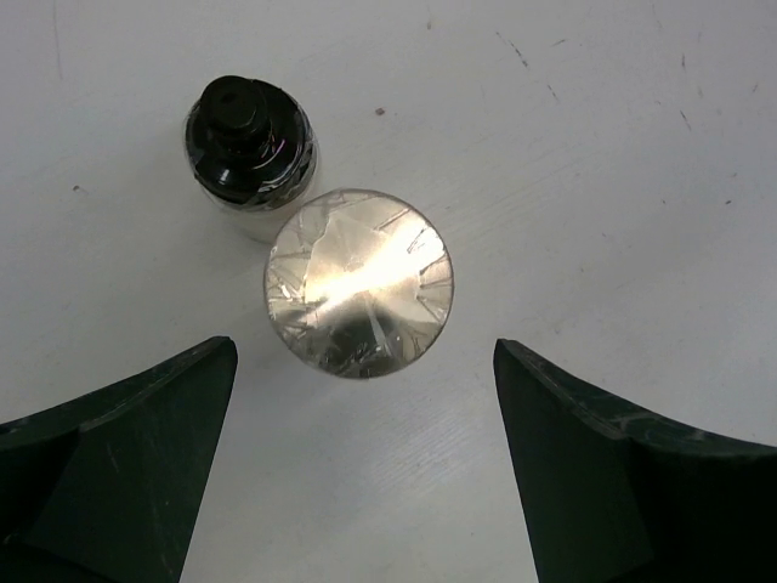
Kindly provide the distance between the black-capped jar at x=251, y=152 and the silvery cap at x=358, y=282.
81 mm
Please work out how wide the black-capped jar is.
58 mm
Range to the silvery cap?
170 mm
